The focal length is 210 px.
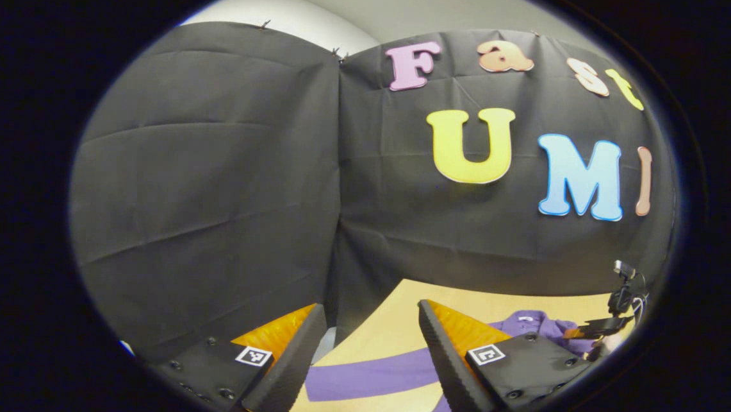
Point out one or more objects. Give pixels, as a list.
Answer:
- long purple sleeve (373, 377)

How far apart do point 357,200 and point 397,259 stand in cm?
41.1

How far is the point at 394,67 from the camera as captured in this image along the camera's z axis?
2.946 feet

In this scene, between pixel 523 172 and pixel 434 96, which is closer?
pixel 523 172

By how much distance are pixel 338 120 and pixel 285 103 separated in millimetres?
384

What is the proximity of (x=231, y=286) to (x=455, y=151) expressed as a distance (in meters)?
1.119

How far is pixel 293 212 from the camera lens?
0.953 meters

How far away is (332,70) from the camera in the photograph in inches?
44.37

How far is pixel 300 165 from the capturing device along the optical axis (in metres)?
0.990

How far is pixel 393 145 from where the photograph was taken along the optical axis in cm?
94.7

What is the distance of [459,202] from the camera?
2.499ft

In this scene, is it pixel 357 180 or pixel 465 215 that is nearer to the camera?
pixel 465 215

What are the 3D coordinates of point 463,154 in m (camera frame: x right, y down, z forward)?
(0.396, -0.242, 0.743)

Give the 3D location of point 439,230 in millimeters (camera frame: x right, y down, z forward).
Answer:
(314, 117, 819)

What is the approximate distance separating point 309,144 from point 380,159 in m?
0.394

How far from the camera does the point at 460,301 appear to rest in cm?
68.0

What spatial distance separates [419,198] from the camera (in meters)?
0.874
